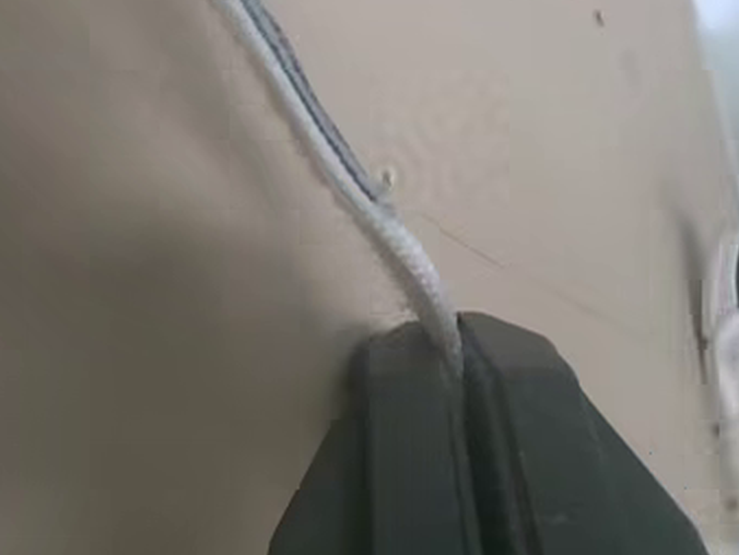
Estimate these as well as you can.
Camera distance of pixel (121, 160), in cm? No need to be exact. Approx. 9 cm.
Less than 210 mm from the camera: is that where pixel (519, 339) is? Yes.
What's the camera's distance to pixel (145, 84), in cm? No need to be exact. Approx. 10 cm.
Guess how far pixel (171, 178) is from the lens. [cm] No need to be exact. Approx. 9 cm.
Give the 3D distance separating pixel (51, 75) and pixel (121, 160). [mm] Approx. 11 mm.
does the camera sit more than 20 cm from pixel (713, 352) Yes.
